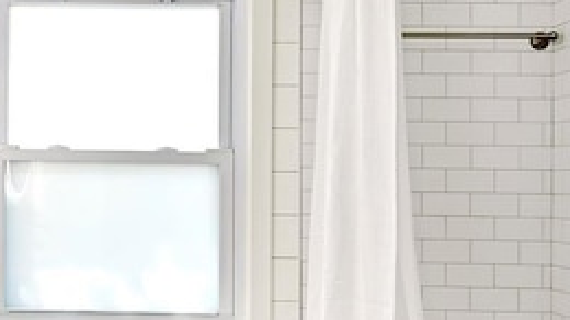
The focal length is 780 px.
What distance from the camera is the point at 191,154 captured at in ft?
8.98

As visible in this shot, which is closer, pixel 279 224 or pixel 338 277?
pixel 338 277

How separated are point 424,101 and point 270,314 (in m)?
0.88

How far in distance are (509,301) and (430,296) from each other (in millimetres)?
260

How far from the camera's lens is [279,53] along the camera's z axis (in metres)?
2.69

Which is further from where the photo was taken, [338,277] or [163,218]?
[163,218]

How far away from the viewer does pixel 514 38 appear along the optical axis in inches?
109

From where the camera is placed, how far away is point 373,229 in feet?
6.95

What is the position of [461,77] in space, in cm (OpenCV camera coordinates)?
(58, -27, 280)

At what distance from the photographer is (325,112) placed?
230 centimetres

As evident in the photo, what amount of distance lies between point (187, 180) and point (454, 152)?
0.91m

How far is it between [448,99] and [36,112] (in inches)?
55.6

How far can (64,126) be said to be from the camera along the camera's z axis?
269 centimetres

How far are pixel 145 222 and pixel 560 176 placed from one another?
4.55ft

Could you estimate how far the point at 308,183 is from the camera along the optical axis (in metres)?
2.67

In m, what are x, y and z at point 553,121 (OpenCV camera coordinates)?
(0.88, -0.12, 2.82)

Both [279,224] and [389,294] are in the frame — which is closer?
[389,294]

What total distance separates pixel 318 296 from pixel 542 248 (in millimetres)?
957

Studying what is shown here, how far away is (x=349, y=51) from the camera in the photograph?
7.34 ft

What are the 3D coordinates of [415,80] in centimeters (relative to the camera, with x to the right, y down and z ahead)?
(42, -26, 279)

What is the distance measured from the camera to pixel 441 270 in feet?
9.06
